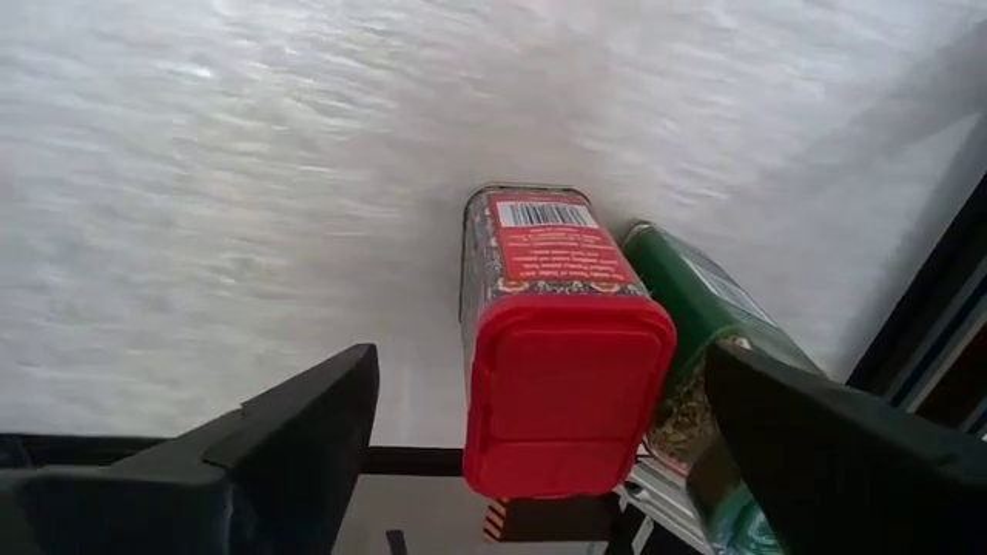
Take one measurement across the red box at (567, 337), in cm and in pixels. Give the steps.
True span: about 9.5 cm
Edges: (563, 188), (572, 495)
Apparent span = sqrt((572 - 563)^2 + (495 - 188)^2) = 307 px
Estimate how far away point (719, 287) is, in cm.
14.4
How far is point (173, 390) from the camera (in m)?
0.207
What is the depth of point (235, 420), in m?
0.070
